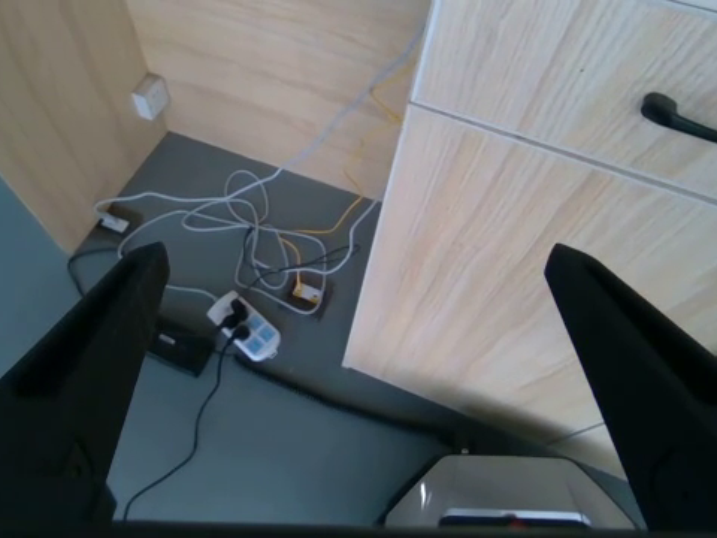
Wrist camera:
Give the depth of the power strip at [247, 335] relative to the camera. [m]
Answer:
1.001
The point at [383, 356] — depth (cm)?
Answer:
87.0
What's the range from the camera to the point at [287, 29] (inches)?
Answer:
35.2
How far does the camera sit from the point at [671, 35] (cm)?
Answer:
31.9
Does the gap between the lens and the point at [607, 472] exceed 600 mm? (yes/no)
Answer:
yes
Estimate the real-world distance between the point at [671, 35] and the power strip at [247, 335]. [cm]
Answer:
84.5
